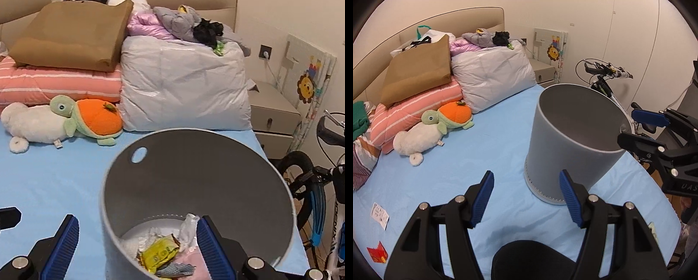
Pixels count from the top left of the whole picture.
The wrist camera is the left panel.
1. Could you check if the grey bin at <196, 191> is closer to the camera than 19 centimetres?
no
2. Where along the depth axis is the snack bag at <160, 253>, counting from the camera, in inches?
The snack bag at <160, 253> sits about 13.4 inches away.
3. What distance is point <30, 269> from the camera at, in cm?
Roughly 6.3 centimetres.
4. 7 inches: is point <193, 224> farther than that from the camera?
yes
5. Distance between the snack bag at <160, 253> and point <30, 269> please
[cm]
I get 31.2 centimetres.
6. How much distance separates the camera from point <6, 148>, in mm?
It's about 601 millimetres away.
